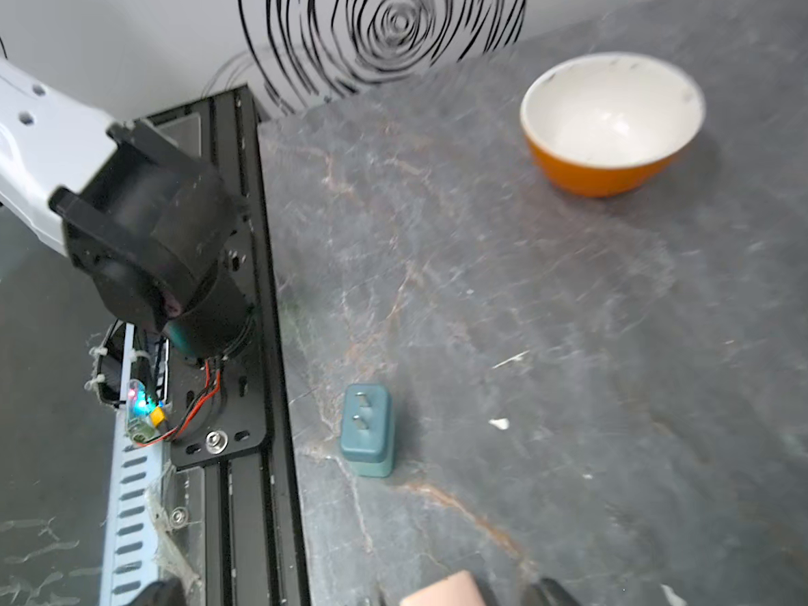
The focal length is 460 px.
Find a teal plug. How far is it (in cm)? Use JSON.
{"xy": [368, 403], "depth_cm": 26.3}
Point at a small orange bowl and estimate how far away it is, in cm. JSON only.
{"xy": [614, 110], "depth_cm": 36.4}
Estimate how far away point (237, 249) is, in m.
0.396
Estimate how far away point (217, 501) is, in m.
0.301
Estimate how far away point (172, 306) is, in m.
0.271
